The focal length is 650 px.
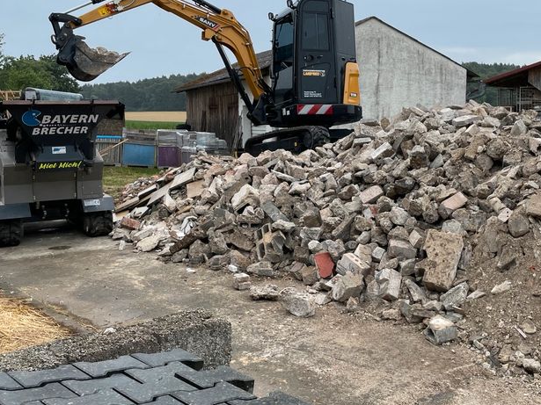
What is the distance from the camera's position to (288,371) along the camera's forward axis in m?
5.27

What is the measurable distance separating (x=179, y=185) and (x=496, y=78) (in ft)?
34.0

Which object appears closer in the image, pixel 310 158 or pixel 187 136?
pixel 310 158

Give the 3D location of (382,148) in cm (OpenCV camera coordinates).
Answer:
(158, -76, 903)

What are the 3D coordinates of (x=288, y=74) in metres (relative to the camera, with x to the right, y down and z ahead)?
(0.38, -2.73, 13.67)

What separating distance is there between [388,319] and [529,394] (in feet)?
5.77

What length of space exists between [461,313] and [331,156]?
4993 millimetres

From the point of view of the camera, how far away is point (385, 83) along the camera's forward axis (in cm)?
2709

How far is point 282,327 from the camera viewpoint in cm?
630

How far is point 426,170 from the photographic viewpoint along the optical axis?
817cm

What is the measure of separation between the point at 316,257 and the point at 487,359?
9.02ft

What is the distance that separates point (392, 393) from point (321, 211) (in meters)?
3.86

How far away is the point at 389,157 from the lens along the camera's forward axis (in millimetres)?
8854

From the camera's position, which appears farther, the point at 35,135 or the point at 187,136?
the point at 187,136

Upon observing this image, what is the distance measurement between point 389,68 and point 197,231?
1962 cm

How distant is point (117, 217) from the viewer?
12220 millimetres

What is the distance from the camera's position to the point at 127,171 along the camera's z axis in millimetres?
22618

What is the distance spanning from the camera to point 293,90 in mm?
13331

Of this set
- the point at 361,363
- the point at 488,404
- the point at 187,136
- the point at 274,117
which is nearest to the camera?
the point at 488,404

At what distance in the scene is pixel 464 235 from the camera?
6909mm

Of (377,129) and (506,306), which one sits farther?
(377,129)

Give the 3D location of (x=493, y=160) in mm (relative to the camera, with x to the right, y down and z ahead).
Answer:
(2807, -528, 7924)

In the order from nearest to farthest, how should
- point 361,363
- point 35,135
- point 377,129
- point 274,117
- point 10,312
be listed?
1. point 361,363
2. point 10,312
3. point 35,135
4. point 377,129
5. point 274,117
